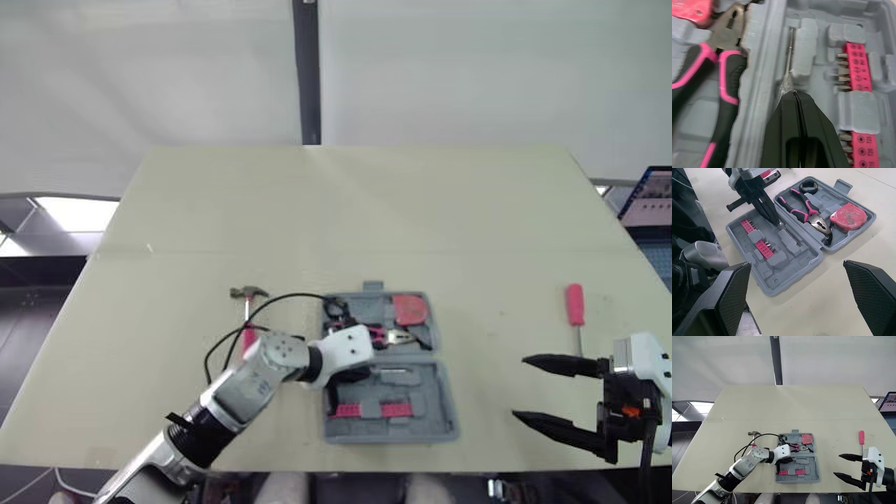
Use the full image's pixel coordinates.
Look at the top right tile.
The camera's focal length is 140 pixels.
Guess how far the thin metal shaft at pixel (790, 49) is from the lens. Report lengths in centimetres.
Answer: Somewhere near 12 centimetres.
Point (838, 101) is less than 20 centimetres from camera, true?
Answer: Yes.
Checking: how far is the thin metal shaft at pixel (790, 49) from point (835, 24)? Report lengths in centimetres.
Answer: About 5 centimetres.
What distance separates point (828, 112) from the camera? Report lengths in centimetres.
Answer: Roughly 11 centimetres from the viewpoint.
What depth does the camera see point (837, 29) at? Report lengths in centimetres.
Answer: I'd estimate 13 centimetres.
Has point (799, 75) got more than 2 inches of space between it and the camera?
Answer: Yes.
